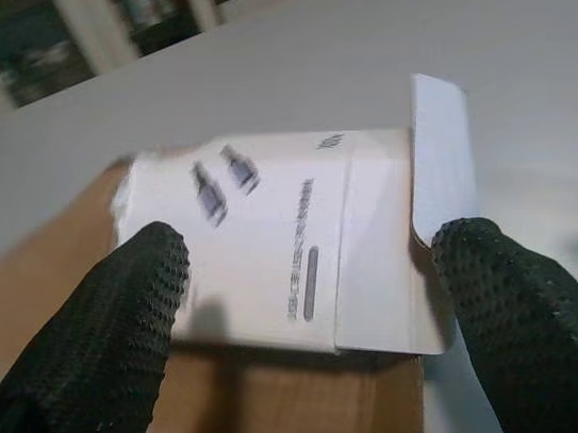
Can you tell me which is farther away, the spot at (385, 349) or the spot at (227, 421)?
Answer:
the spot at (227, 421)
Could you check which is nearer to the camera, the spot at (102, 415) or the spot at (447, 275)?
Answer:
the spot at (102, 415)
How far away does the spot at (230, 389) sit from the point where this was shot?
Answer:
14.7 cm
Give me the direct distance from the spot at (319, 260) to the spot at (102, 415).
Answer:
8.0 cm
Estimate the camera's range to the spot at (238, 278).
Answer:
13.7 cm
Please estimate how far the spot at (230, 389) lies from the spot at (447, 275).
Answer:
8.7 cm
